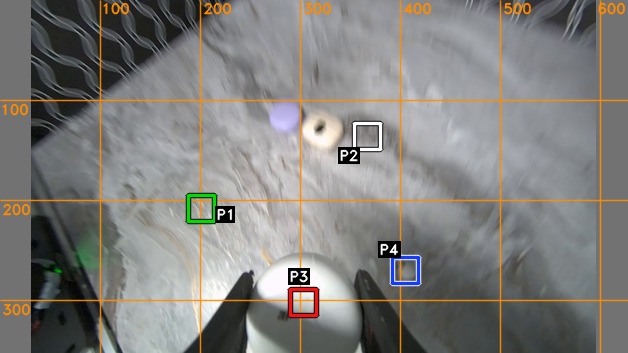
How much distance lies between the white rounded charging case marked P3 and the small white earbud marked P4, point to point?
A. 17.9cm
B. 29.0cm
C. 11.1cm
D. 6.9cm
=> A.
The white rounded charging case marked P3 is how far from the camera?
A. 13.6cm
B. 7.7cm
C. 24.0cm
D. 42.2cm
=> B.
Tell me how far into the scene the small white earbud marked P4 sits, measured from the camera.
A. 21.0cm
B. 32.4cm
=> A.
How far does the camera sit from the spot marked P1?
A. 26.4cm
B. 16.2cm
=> A.
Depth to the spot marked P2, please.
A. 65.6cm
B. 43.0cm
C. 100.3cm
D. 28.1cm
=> D.
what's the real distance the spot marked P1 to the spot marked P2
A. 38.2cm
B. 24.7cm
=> B.
